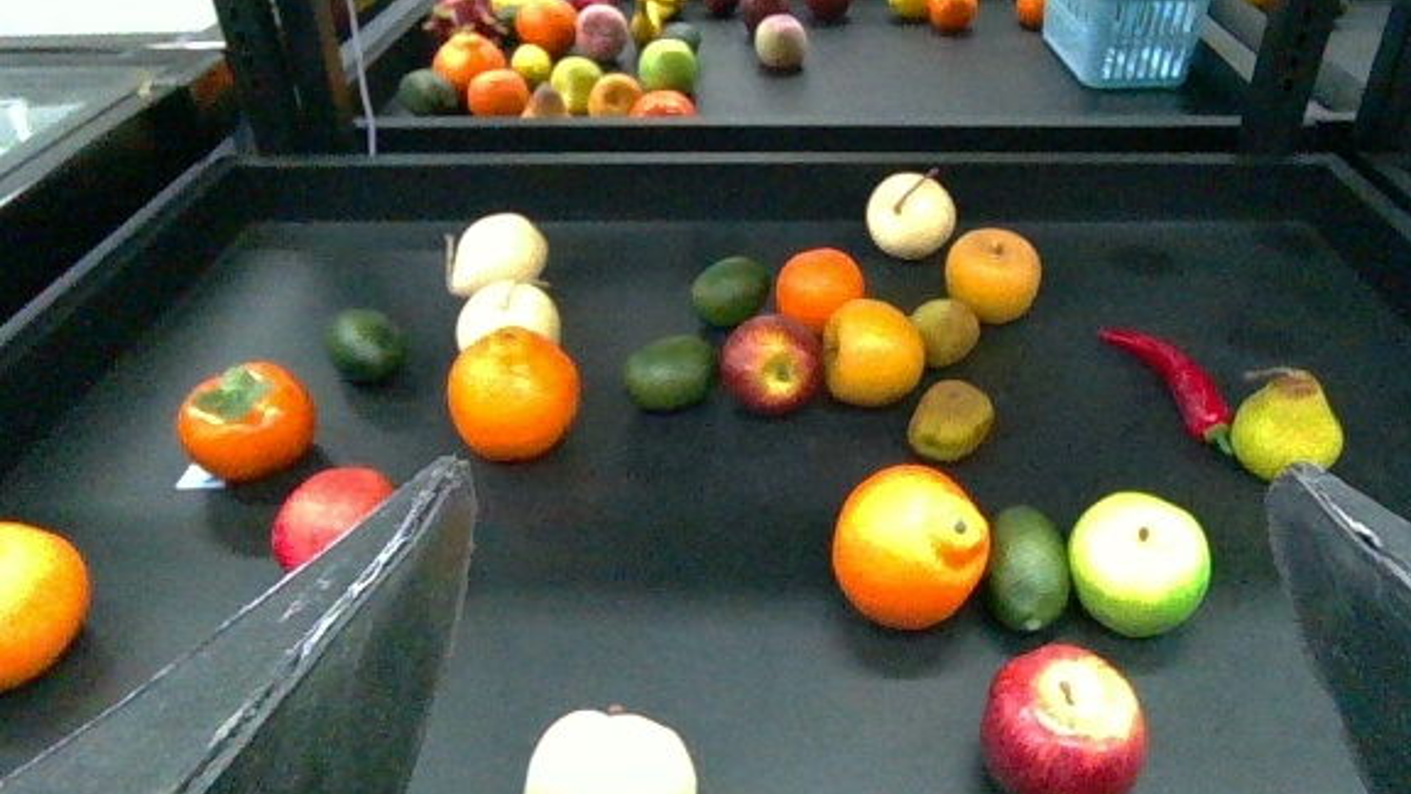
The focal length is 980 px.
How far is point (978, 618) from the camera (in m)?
0.598
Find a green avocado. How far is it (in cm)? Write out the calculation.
Pixel: (1025, 569)
Edges: (1028, 506), (1028, 633)
Size in the image = 633 - 506 = 127 px
True size ≈ 7.9 cm
Depth = focal length * true size / size in the image = 980 * 7.9 / 127 = 61.0 cm
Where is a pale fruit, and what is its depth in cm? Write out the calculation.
Pixel: (611, 778)
Edges: (525, 781), (696, 781)
Size in the image = 696 - 525 = 171 px
True size ≈ 8.1 cm
Depth = focal length * true size / size in the image = 980 * 8.1 / 171 = 46.4 cm
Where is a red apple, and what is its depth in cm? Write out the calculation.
Pixel: (1061, 731)
Edges: (981, 733), (1147, 733)
Size in the image = 1147 - 981 = 166 px
True size ≈ 8.0 cm
Depth = focal length * true size / size in the image = 980 * 8.0 / 166 = 47.2 cm
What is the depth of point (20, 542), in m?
0.556
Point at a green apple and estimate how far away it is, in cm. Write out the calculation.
Pixel: (1140, 564)
Edges: (1140, 493), (1140, 638)
Size in the image = 638 - 493 = 145 px
True size ≈ 8.3 cm
Depth = focal length * true size / size in the image = 980 * 8.3 / 145 = 56.1 cm
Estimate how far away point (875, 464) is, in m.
0.716
